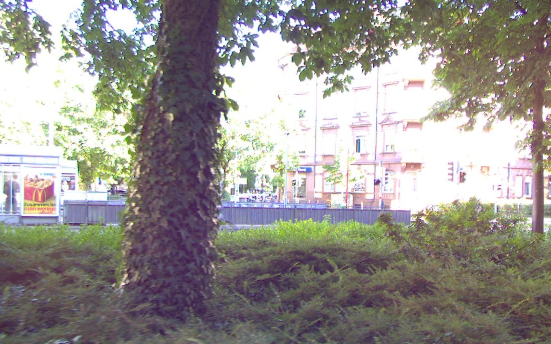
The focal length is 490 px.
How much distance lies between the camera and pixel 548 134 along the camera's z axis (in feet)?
35.4

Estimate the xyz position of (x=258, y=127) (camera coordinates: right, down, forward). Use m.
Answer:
(-1.37, -3.17, 37.41)

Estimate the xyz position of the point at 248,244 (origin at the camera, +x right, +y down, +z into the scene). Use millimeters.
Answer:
(-380, 962, 6717)

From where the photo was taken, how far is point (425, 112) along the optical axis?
1348 centimetres

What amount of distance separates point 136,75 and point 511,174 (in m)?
51.7

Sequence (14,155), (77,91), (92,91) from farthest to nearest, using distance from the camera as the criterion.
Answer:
(77,91)
(14,155)
(92,91)

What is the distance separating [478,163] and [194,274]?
49.0 m

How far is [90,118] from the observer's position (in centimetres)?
3586

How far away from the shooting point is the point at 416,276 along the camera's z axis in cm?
475

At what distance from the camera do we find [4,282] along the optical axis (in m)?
4.76

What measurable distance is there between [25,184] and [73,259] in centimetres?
1444

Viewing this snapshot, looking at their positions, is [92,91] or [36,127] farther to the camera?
[36,127]

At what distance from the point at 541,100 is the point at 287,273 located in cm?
833

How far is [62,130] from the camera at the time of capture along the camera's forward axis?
36.1m

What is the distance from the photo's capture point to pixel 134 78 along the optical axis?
13.6ft

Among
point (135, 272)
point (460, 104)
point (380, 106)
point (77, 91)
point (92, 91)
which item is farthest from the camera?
point (380, 106)

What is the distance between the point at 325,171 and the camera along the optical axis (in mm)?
52098

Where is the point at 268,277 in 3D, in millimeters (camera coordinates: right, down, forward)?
(-83, 1127, 5444)

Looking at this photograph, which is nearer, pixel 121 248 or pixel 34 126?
pixel 121 248

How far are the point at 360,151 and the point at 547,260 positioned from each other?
1719 inches

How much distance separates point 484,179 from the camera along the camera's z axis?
49.1m

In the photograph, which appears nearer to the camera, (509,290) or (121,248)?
(121,248)

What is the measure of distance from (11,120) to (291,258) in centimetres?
3404
